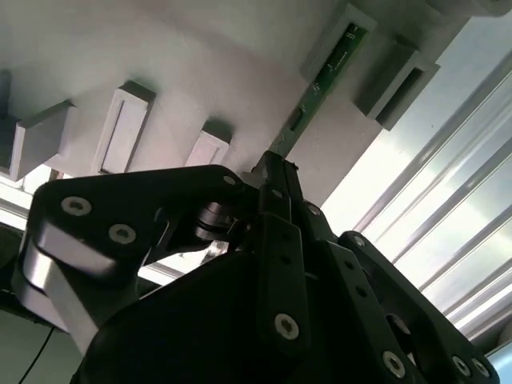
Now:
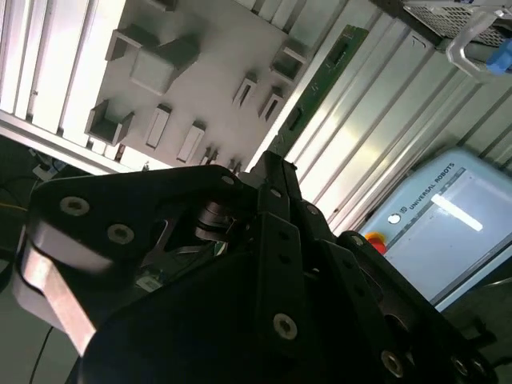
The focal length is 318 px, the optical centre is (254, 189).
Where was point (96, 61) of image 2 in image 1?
out of view
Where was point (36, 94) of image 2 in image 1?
out of view
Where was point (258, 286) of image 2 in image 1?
on the gripper
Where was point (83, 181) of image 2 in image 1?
on the gripper
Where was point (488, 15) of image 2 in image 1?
out of view
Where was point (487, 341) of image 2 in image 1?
out of view
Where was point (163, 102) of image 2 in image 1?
[136, 76]
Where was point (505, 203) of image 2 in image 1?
out of view
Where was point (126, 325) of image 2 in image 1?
on the gripper
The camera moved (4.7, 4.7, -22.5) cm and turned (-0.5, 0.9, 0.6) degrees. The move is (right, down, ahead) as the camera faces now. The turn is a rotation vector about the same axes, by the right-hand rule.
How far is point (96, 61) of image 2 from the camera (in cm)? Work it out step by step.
Same point in image 1: out of view, so can't triangulate
Depth ≈ 37.3 cm
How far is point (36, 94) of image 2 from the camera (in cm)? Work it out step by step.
Same point in image 1: out of view, so can't triangulate
Depth ≈ 39.7 cm
